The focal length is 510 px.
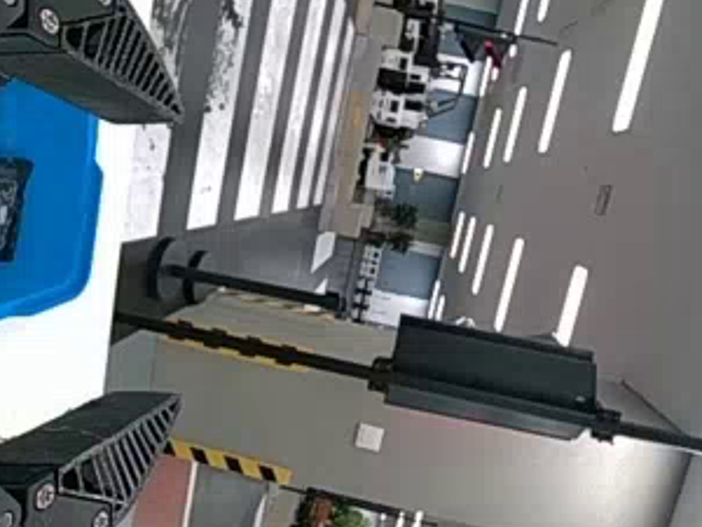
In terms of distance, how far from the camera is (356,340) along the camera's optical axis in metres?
2.916

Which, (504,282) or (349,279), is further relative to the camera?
(349,279)

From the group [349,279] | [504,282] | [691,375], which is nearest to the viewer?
[691,375]

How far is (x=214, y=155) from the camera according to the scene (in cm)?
283.5

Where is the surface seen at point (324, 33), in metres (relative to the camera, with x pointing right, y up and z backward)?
(-0.247, 2.131, -4.666)

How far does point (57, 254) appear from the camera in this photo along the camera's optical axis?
44.7cm

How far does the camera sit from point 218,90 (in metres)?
2.678

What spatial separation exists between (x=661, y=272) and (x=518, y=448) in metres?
1.517

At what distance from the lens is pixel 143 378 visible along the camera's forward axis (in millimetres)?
2545

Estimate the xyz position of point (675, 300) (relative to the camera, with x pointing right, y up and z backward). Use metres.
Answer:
(1.859, -0.215, -2.841)

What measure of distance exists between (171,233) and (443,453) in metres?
1.742

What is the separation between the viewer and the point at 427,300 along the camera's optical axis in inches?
437.93

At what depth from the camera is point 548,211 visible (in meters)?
5.639

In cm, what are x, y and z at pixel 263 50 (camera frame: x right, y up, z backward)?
(-55.4, 135.2, -319.7)

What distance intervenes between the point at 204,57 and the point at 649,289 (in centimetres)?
293.8

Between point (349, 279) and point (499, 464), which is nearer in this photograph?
point (499, 464)

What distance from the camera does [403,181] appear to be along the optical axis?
1090.4 cm

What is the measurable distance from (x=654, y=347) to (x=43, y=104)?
130.36 inches

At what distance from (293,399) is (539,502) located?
52.54 inches

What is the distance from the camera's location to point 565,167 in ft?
17.908

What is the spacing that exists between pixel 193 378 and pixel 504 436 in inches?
62.73

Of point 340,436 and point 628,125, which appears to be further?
point 628,125

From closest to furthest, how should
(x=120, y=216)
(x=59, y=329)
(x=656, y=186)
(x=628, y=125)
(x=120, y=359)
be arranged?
(x=59, y=329), (x=120, y=216), (x=120, y=359), (x=656, y=186), (x=628, y=125)
